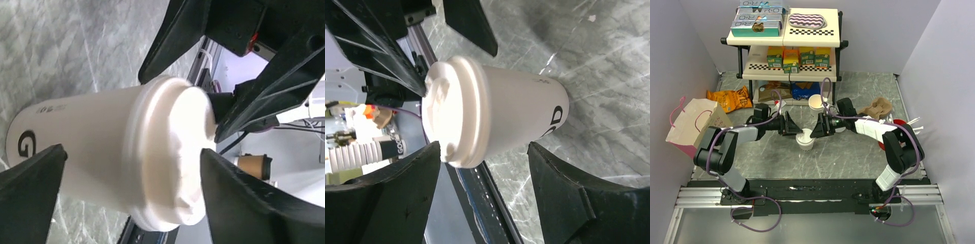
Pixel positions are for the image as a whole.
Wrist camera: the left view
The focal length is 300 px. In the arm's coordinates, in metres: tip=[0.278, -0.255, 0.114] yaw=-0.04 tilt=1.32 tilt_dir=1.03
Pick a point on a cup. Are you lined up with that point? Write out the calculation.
Cup: at (105, 155)
Going straight down, the gripper lands at: (130, 153)
Offset right in the picture ~ -0.006 m
Offset up in the picture ~ -0.001 m
Picture right, in the arm's axes = (cos(yaw), sin(yaw)) = (cos(-0.04), sin(-0.04)) = (0.999, -0.040)
Picture up, in the arm's axes = (-sin(yaw), cos(yaw)) = (0.040, 0.999)
Move = offset right * picture right + offset up * picture up = -0.006 * (0.999, -0.040) + (-0.001) * (0.040, 0.999) = (-0.006, -0.001) m
Target = tip + move = (0.278, -0.255) + (-0.006, -0.001) = (0.272, -0.256) m
Distance to move = sqrt((-0.006)**2 + (-0.001)**2) = 0.006 m
Lined up (within 0.02 m)? 0.006 < 0.02, so yes
